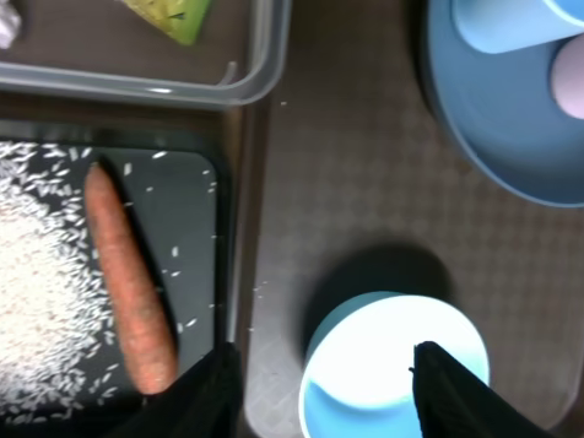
How much further along its pointing direction must the tool tip go to reach the level of the carrot at (x=129, y=292)? Reply in plain English. Answer: Around 4.2 inches to go.
Is the carrot at (x=129, y=292) right of the gripper or left of it? Reply in plain English. Answer: Looks like left.
the depth at the rice at (x=1, y=288)? Reply in plain English. Answer: The camera is 8.7 inches from the rice at (x=1, y=288).
